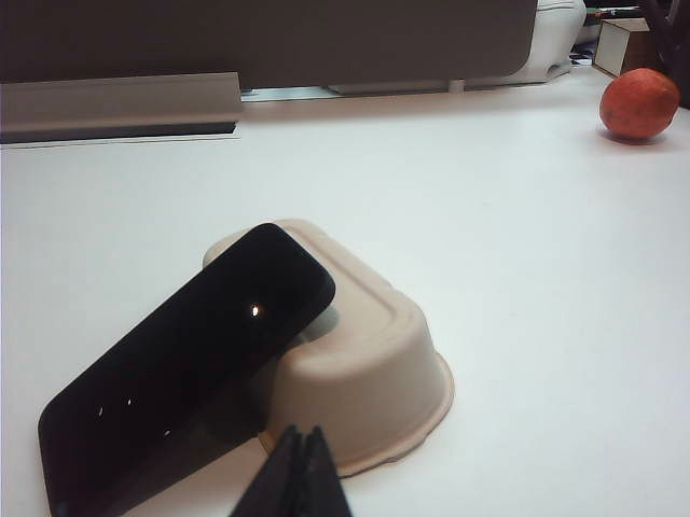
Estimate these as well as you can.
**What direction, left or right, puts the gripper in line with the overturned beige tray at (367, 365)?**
Right.

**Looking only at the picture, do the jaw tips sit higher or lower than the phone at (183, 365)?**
Lower.

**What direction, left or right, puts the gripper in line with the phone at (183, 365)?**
Left.

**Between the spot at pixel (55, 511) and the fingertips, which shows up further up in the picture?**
The fingertips.

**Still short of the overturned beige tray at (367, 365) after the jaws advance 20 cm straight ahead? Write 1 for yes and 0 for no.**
0

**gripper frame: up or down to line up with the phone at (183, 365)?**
Down.

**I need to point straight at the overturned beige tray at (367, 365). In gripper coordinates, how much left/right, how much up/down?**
1.4 cm right, 8.1 cm down.

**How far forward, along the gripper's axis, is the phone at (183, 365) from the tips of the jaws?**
10.8 cm.

